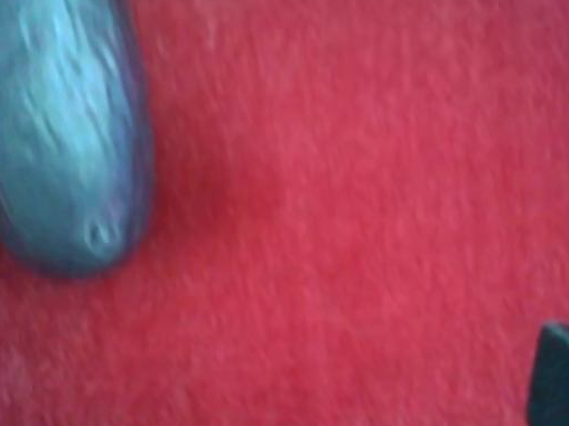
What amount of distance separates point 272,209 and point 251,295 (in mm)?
28

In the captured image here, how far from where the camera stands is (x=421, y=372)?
227 mm

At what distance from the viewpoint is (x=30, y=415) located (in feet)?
0.686

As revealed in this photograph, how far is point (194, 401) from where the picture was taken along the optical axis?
21.6 cm

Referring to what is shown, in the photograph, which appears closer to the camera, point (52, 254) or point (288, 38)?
point (52, 254)

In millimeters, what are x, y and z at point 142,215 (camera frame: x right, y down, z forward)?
(-37, 1, 180)

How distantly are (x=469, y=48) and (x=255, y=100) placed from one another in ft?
0.225

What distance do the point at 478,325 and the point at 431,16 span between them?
0.331 feet

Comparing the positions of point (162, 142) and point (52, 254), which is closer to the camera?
point (52, 254)

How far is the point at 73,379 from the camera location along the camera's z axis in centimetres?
21.0

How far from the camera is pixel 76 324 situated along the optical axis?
0.208 metres

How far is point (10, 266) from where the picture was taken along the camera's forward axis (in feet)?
0.666

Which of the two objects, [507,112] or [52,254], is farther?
[507,112]

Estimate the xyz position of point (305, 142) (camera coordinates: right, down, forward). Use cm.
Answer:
(0.6, -2.2, 21.2)

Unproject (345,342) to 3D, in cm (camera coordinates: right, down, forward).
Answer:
(2.0, 4.2, 22.2)

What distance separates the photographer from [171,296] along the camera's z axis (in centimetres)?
21.1

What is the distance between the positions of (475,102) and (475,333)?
7.6 cm

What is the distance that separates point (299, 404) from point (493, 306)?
0.236 ft

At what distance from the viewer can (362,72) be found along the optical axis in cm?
21.2

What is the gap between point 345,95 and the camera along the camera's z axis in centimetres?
21.2

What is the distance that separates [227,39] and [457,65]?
0.071 metres
